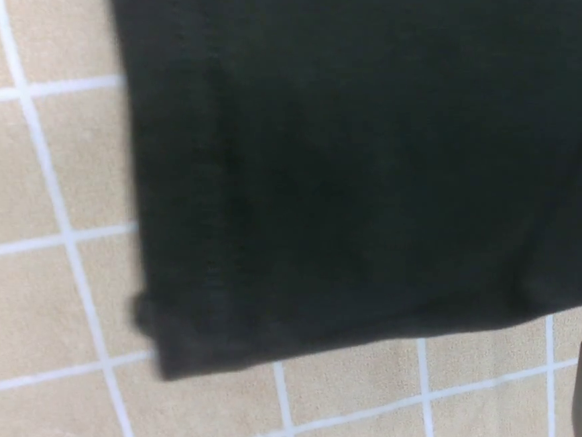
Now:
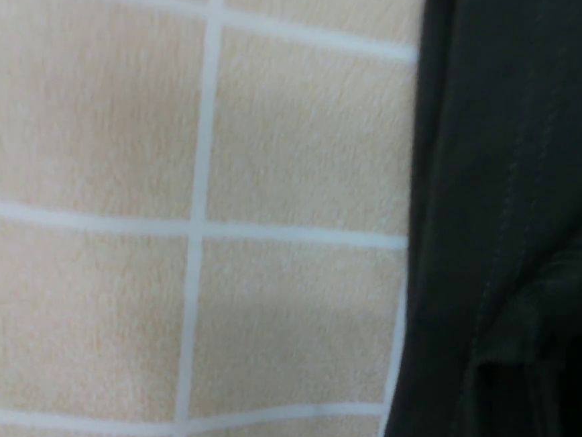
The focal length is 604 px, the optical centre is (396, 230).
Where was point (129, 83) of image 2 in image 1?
out of view
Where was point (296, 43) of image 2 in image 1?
out of view
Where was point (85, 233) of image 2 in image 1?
out of view
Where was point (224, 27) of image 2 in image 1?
out of view
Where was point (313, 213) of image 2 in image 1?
out of view
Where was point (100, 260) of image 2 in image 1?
out of view
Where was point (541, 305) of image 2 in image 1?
out of view
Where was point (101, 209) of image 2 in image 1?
out of view
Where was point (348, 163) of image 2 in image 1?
out of view
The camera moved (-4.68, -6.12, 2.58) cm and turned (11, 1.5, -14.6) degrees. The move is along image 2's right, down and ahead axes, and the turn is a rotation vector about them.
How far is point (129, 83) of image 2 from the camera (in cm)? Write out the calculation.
Same point in image 1: out of view, so can't triangulate
Depth ≈ 10.8 cm
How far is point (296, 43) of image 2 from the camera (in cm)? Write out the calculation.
Same point in image 1: out of view, so can't triangulate
Depth ≈ 11.4 cm
